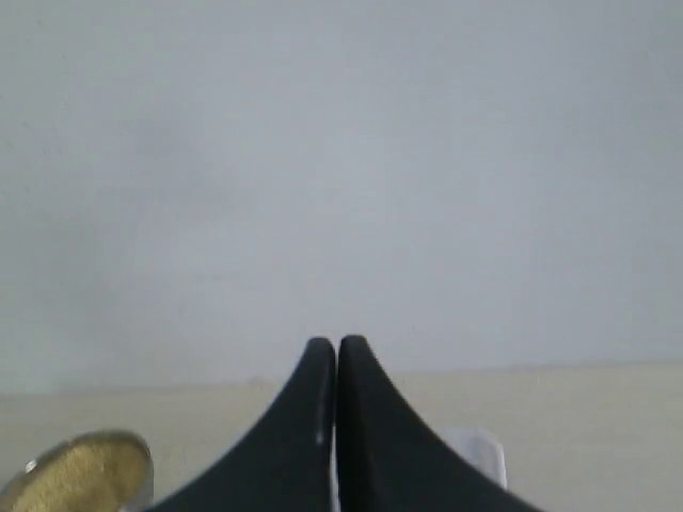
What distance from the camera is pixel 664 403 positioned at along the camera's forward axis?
0.556m

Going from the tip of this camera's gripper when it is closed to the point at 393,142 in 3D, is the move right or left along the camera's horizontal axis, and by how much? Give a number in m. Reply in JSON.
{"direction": "right", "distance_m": 0.056}

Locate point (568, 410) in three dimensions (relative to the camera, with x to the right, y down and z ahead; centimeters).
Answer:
(24.6, 19.0, 56.8)

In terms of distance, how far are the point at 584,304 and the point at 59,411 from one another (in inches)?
26.49

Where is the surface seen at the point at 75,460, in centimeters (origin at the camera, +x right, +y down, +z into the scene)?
(-26.3, 22.8, 53.2)

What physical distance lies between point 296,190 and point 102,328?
329mm

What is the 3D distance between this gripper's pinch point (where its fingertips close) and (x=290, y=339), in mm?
548

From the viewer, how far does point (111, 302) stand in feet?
2.194

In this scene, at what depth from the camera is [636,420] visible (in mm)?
541

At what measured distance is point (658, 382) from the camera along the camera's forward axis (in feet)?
1.918

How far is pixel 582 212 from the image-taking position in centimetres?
54.3

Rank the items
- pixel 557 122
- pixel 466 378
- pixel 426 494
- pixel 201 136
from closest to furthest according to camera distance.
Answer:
pixel 426 494 < pixel 557 122 < pixel 201 136 < pixel 466 378

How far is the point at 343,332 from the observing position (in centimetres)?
64.1

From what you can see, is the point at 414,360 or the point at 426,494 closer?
the point at 426,494

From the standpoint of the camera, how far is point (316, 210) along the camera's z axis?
1.903 feet

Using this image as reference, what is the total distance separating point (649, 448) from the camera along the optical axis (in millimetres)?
507

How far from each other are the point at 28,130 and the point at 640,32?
619mm

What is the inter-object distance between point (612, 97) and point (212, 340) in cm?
52.2

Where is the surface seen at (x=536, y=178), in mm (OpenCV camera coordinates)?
(200, -55, 534)

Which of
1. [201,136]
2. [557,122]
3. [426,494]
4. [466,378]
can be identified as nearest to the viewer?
[426,494]

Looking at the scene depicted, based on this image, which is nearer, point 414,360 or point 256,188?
point 256,188

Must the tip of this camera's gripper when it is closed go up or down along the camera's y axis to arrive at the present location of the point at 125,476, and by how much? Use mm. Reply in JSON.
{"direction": "down", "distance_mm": 205}

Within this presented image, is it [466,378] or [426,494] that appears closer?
[426,494]

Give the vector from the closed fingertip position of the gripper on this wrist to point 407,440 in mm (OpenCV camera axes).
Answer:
(10, -2, -43)

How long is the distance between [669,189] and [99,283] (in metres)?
0.646

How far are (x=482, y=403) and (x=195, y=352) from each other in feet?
1.180

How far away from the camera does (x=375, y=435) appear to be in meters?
0.078
